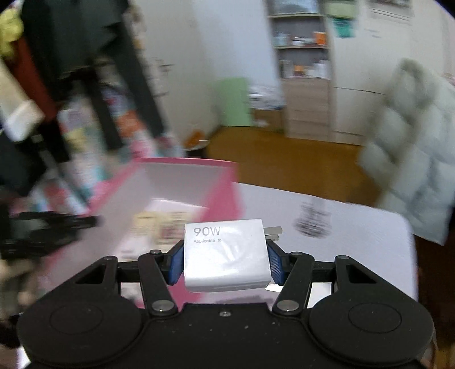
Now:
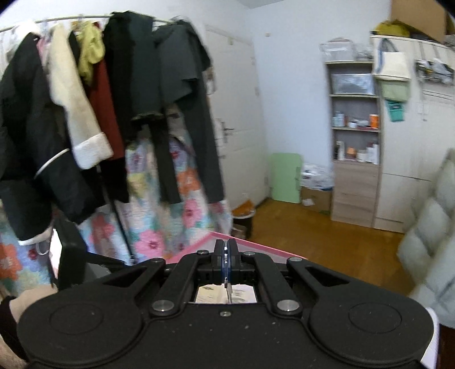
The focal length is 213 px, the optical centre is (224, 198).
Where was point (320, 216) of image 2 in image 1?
[275, 135]
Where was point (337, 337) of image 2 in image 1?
on the gripper
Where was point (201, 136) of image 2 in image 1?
[132, 75]
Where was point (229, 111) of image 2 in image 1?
[165, 48]
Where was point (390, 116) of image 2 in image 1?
[337, 33]
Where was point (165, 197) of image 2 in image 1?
[110, 145]
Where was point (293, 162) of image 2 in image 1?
[239, 86]
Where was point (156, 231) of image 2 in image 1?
[109, 180]
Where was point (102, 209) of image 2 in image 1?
[50, 175]
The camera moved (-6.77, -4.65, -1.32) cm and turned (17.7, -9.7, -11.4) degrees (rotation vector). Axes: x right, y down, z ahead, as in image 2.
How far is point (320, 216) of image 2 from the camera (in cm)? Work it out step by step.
Match in image 1: (275, 135)
Lens distortion: too large to triangulate
Estimated depth ≈ 210.5 cm
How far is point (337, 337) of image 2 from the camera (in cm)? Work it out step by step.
Match in image 1: it moves with the camera, so can't triangulate
Estimated depth ≈ 4.0 cm
